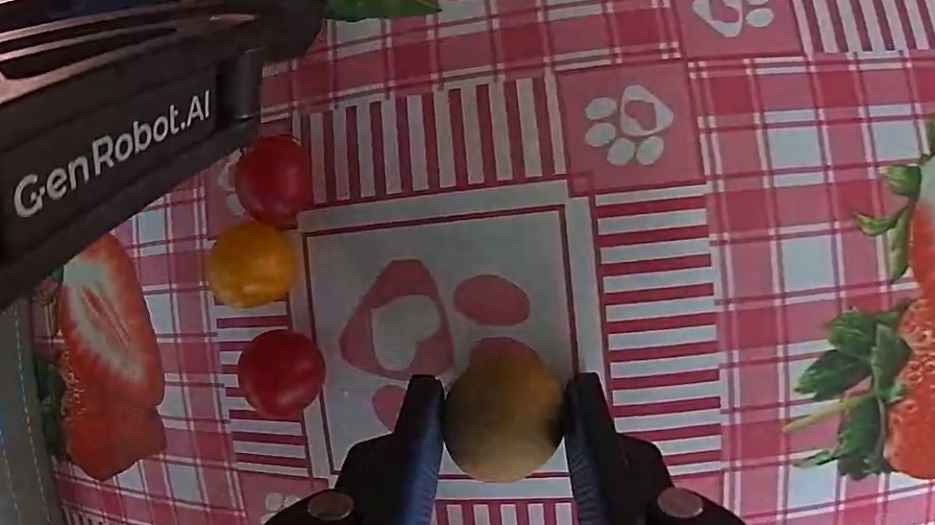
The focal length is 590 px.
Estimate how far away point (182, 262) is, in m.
0.151
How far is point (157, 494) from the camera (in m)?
0.153
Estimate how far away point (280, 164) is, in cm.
13.0
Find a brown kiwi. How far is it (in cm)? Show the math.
Position in the image: (504, 418)
Opposite edges: (444, 408), (561, 412)
Apparent span = sqrt((561 - 444)^2 + (412 - 408)^2) = 117 px
True span ≈ 2.3 cm
Depth = focal length * true span / apparent span = 590 * 2.3 / 117 = 11.6 cm
